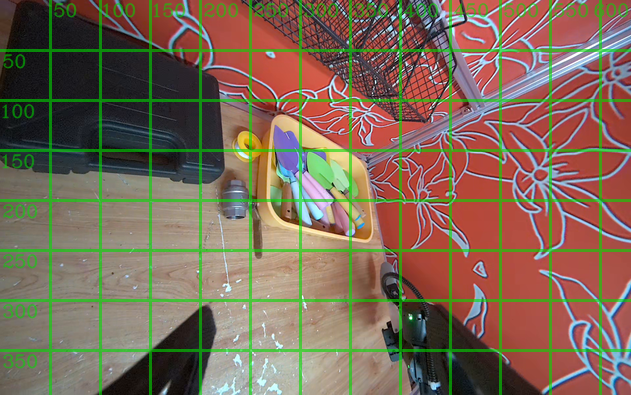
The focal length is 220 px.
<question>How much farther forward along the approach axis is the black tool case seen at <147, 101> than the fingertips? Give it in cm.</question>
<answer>28.0 centimetres</answer>
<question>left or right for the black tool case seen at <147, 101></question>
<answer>Left</answer>
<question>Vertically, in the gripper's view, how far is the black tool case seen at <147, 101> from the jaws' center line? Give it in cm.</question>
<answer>5.2 centimetres up</answer>
